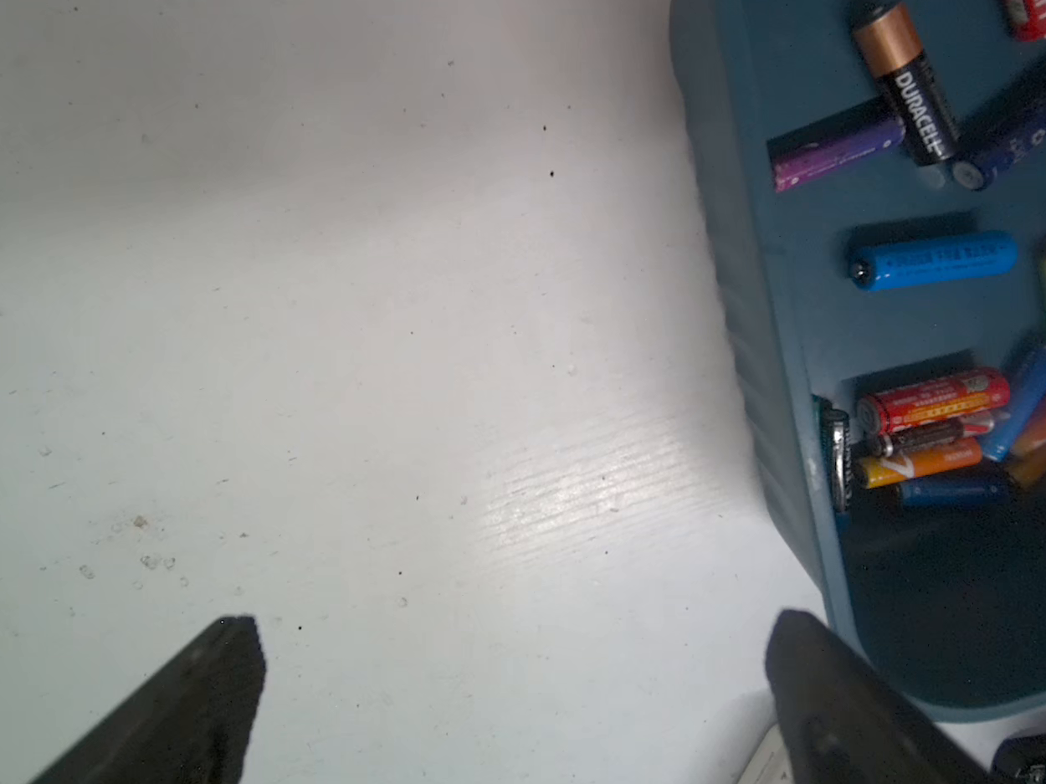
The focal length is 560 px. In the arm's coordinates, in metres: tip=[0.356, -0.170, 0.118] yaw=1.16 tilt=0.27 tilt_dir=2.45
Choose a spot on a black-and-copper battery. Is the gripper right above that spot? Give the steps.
Black-and-copper battery: at (888, 38)
Going straight down, the gripper lands at: (498, 410)
Error right in the image ~ 0.118 m
Error up in the image ~ 0.112 m
Image right, in the arm's axes = (cos(yaw), sin(yaw)) = (cos(1.16), sin(1.16)) = (0.399, 0.917)
Image up, in the arm's axes = (-sin(yaw), cos(yaw)) = (-0.917, 0.399)
Move = error right * image right + error up * image up = 0.118 * (0.399, 0.917) + 0.112 * (-0.917, 0.399) = (-0.056, 0.153) m
Goal = tip + move = (0.356, -0.170) + (-0.056, 0.153) = (0.300, -0.017) m
Length of the move = sqrt((-0.056)**2 + 0.153**2) = 0.163 m
Lined up (within 0.02 m)? 0.163 >= 0.02, so no
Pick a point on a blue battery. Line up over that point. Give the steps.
Blue battery: at (976, 254)
Going straight down, the gripper lands at: (498, 410)
Error right in the image ~ 0.159 m
Error up in the image ~ 0.052 m
Image right, in the arm's axes = (cos(yaw), sin(yaw)) = (cos(1.16), sin(1.16)) = (0.399, 0.917)
Image up, in the arm's axes = (-sin(yaw), cos(yaw)) = (-0.917, 0.399)
Move = error right * image right + error up * image up = 0.159 * (0.399, 0.917) + 0.052 * (-0.917, 0.399) = (0.016, 0.167) m
Goal = tip + move = (0.356, -0.170) + (0.016, 0.167) = (0.372, -0.003) m
Length of the move = sqrt(0.016**2 + 0.167**2) = 0.168 m
Already lined up (within 0.02 m)? 0.168 >= 0.02, so no
